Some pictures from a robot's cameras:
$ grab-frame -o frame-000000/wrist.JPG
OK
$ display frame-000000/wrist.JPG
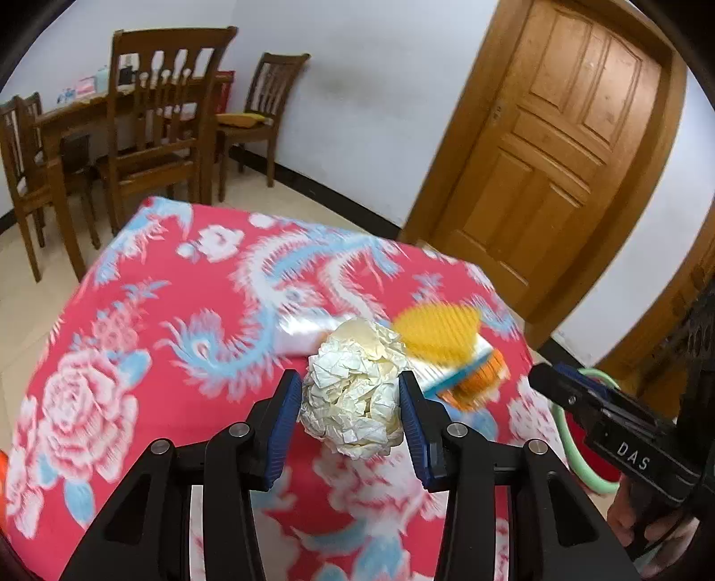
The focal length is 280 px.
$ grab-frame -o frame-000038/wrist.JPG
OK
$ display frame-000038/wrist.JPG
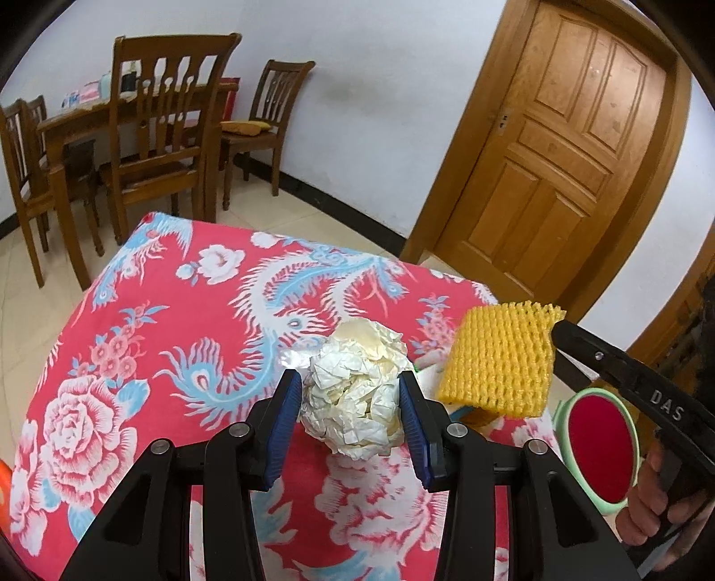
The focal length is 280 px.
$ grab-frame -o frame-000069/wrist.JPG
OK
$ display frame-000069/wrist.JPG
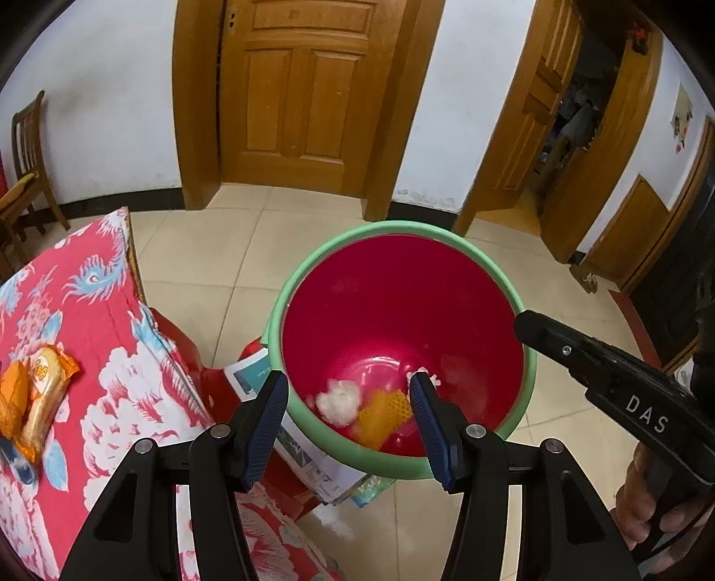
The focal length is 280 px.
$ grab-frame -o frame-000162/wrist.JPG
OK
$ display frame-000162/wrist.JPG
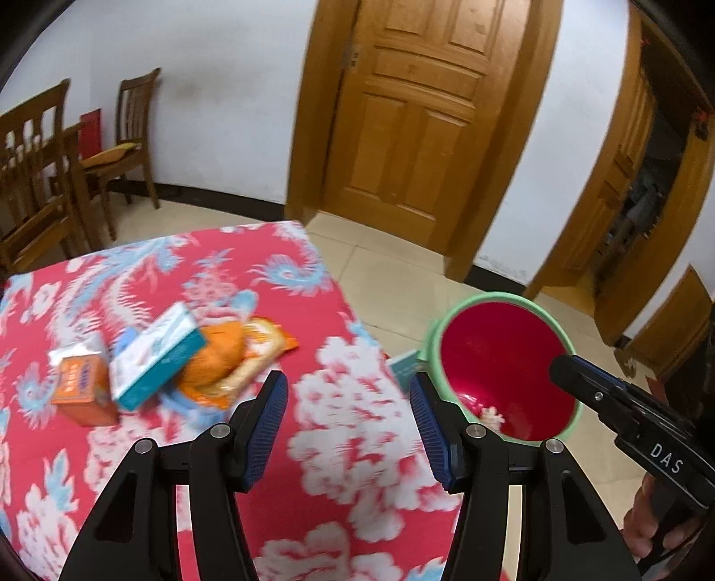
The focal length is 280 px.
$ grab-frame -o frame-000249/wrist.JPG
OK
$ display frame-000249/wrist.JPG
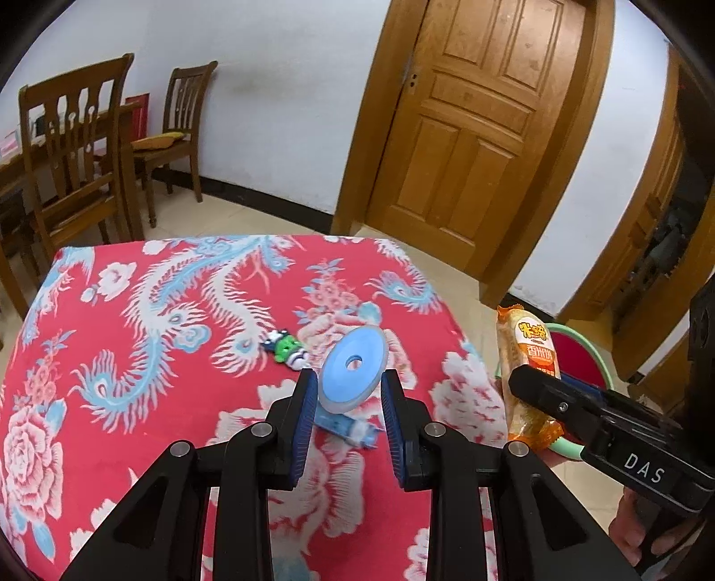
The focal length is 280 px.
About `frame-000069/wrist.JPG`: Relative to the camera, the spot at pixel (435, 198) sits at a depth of 1174 mm.
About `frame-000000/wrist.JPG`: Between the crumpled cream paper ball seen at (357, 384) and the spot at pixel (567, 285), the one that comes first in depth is the crumpled cream paper ball seen at (357, 384).
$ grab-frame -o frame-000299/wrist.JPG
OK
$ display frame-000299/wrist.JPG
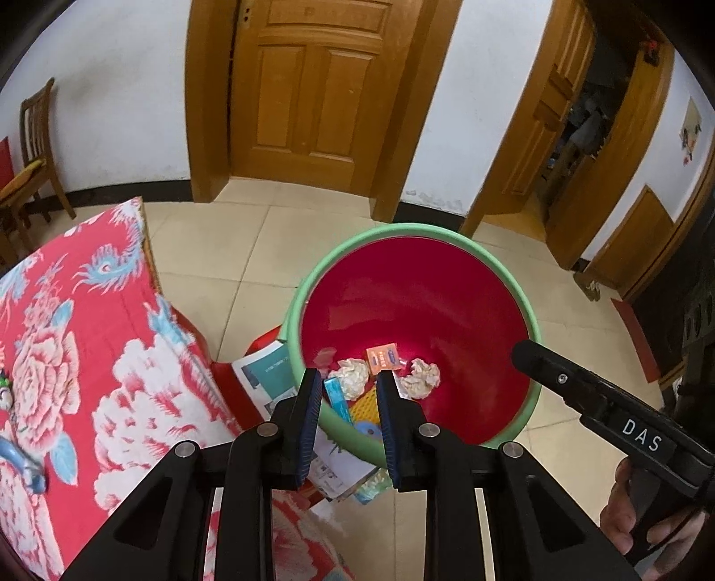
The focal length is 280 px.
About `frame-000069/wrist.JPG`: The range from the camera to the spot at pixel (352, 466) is 159 mm.
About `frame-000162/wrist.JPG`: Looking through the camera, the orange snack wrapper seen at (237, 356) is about 193 mm away.
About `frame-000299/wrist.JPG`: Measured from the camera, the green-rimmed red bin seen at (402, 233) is 293 mm away.
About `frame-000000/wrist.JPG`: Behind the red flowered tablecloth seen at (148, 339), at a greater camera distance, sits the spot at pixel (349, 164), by 1216 mm.
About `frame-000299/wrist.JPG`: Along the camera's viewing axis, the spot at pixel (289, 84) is 933 mm out.
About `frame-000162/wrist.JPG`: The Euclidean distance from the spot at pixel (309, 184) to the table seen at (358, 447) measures 1330 mm.
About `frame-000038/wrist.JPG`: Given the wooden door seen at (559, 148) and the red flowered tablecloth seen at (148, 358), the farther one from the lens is the wooden door.
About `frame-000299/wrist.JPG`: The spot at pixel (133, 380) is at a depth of 136 mm.
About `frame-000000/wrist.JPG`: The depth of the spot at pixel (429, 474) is 65 mm.
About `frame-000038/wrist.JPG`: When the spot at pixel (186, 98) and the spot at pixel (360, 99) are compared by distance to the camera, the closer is the spot at pixel (186, 98).
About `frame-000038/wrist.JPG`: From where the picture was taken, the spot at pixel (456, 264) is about 1562 mm away.
